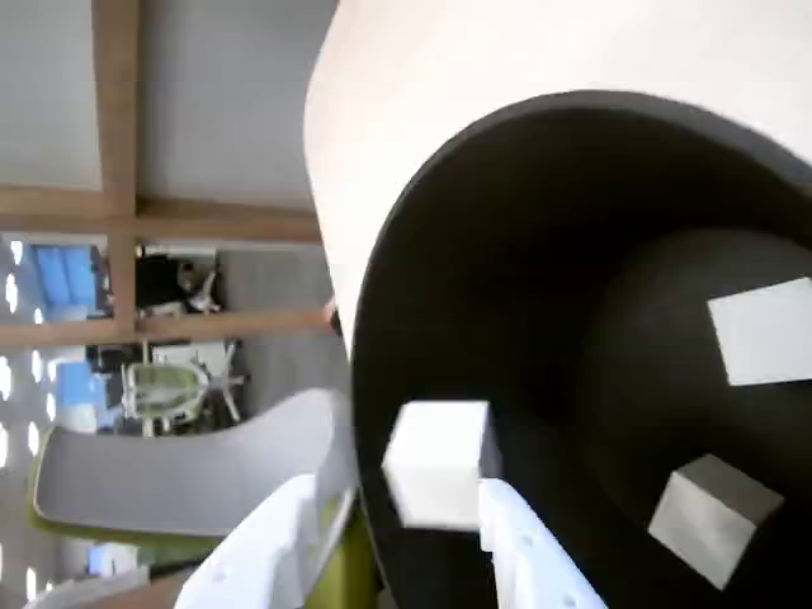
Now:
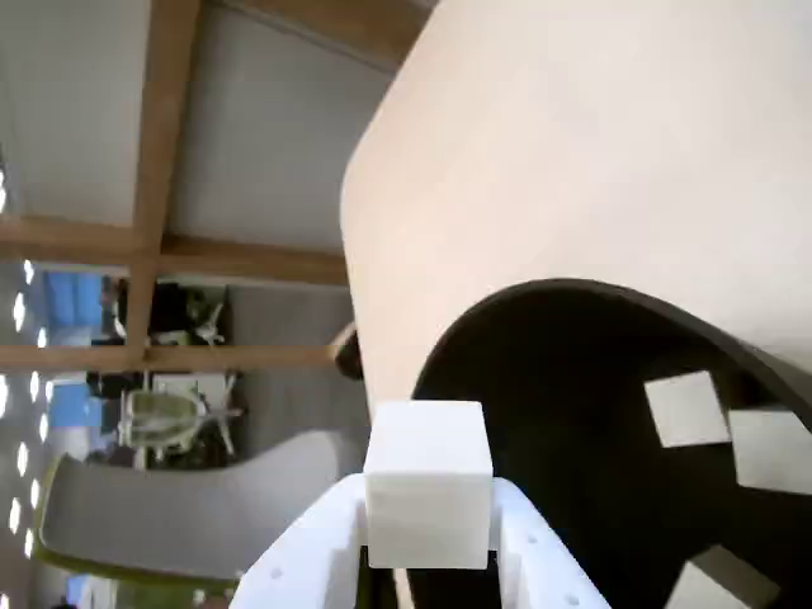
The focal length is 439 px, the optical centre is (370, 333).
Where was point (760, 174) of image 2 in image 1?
out of view
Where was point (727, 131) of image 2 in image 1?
out of view
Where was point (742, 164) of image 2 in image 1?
out of view
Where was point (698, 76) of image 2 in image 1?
out of view
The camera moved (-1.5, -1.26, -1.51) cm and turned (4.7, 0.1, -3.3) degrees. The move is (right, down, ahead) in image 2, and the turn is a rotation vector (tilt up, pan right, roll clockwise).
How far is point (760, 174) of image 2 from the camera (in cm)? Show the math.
In image 1: out of view, so can't triangulate
Estimated depth ≈ 15.4 cm
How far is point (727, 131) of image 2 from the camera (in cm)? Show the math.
In image 1: out of view, so can't triangulate
Estimated depth ≈ 16.4 cm
